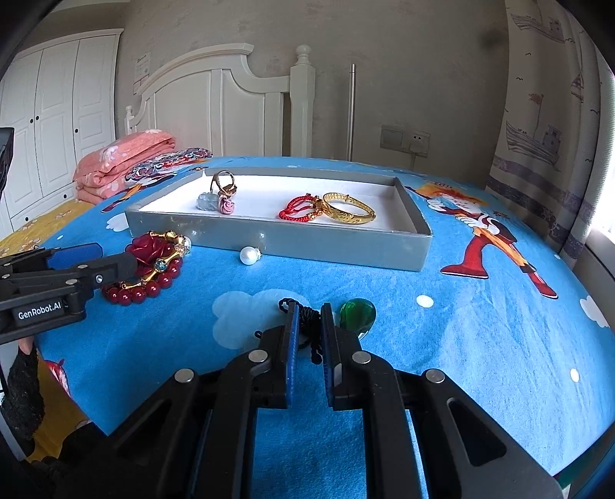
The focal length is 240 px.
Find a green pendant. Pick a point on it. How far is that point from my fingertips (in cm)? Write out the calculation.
Where the fingertips would meet: pixel (311, 319), depth ≈ 12.9 cm
Green pendant: pixel (358, 315), depth ≈ 13.1 cm
Ahead = object depth - fingertip depth = 13.1 - 12.9 = 0.2 cm
Right of the fingertips ≈ 2.7 cm
Down from the fingertips ≈ -0.1 cm
Total distance = sqrt(ahead^2 + right^2 + down^2) = sqrt(0.2^2 + 2.7^2 + (-0.1)^2) = 2.7 cm
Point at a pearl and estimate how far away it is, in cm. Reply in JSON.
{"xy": [248, 255], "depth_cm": 17.3}
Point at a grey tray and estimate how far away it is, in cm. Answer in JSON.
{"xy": [281, 240], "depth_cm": 17.9}
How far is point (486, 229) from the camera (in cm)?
25.3
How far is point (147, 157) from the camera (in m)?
0.949
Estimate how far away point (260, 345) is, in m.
0.087
